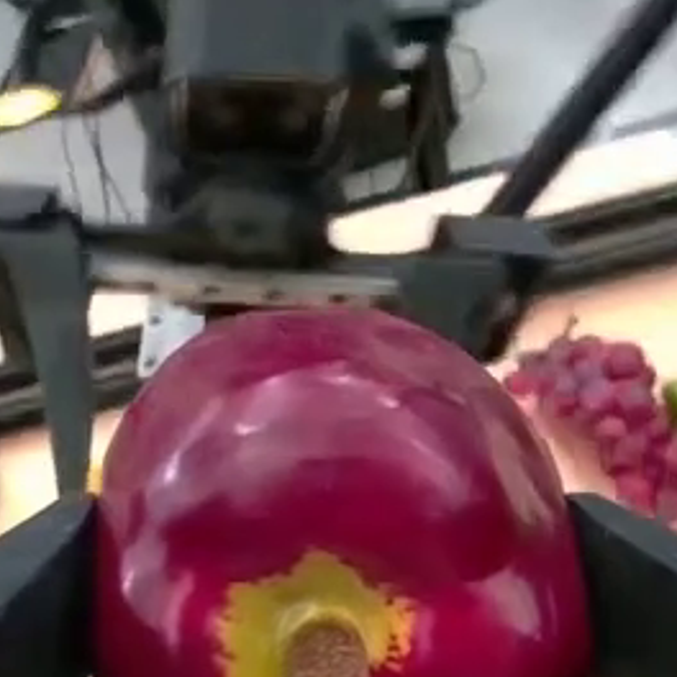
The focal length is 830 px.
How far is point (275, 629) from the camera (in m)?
0.080
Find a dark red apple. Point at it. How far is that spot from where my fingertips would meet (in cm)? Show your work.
Where the fingertips would meet: at (329, 540), depth: about 11.0 cm
Dark red apple: at (339, 632), depth: about 7.9 cm
Ahead = object depth - fingertip depth = 7.9 - 11.0 = -3.1 cm
Right of the fingertips: about -0.2 cm
Down from the fingertips: about 0.3 cm
Distance = sqrt(ahead^2 + right^2 + down^2) = sqrt((-3.1)^2 + (-0.2)^2 + 0.3^2) = 3.1 cm
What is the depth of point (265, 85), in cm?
20.8
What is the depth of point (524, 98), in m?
2.653
